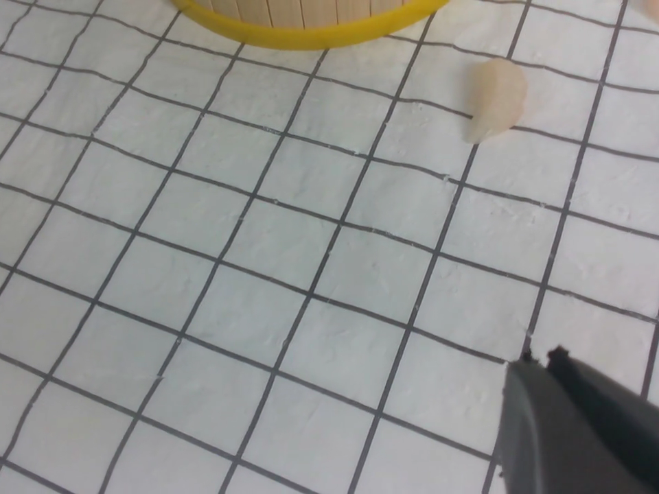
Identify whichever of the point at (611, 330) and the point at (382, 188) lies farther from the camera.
the point at (382, 188)
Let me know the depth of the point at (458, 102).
~341 millimetres
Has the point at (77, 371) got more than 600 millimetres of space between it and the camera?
no
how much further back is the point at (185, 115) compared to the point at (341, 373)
~77 millimetres
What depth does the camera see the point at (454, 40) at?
~361 millimetres
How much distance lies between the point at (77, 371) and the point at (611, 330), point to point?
~242 millimetres
